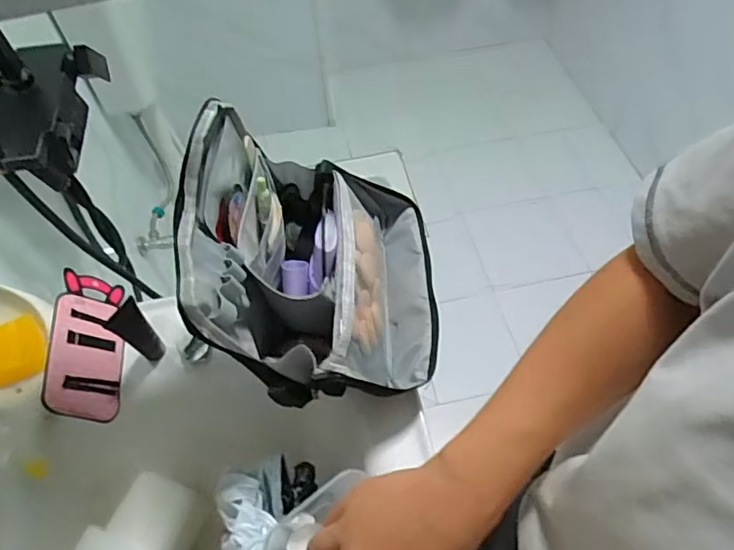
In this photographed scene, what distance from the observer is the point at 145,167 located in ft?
5.241

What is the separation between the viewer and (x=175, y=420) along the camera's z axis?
24.39 inches

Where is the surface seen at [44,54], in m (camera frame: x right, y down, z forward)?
(-0.501, -0.343, 0.847)

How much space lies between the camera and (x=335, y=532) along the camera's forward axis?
0.356 m

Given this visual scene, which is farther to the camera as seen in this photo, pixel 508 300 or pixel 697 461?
pixel 508 300

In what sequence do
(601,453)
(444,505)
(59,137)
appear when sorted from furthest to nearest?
(59,137)
(444,505)
(601,453)

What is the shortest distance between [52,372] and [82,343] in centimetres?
4.7

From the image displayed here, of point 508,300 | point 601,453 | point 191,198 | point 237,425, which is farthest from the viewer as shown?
point 508,300

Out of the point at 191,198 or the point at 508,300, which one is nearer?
the point at 191,198

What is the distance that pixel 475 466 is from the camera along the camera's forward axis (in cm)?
33.3

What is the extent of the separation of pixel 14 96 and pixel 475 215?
143.7 centimetres

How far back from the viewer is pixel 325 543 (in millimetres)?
359

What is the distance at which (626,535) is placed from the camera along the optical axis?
0.797ft

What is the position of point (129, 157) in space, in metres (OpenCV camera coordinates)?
(-0.669, -0.330, 1.530)

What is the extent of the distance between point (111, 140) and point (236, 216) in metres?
1.161

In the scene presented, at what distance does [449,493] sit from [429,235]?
67.08 inches

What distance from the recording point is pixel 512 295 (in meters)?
1.787

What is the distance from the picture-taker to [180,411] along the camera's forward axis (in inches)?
24.37

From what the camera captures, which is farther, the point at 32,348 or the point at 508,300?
the point at 508,300

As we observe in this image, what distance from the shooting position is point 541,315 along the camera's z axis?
1.787 meters

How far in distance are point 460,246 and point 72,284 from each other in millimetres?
1540

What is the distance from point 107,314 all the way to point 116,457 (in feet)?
0.510

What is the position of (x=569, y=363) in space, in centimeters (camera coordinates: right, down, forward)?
(12.4, 5.4, 33.4)
